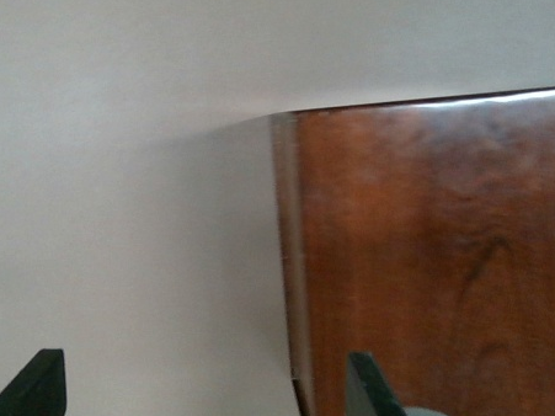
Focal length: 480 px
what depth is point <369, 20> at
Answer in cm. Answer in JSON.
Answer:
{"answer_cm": 56.4}
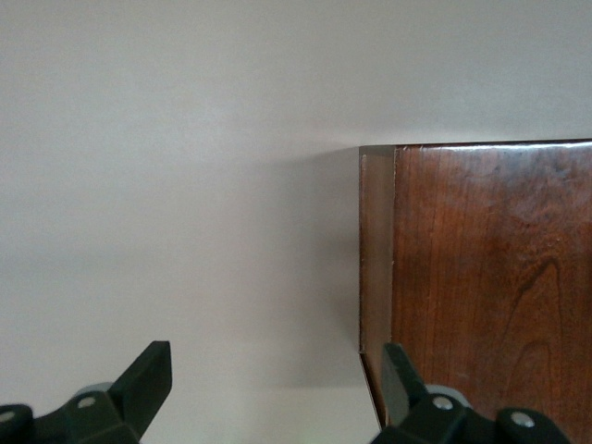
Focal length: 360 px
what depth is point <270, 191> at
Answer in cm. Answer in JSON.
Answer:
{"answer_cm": 55.5}
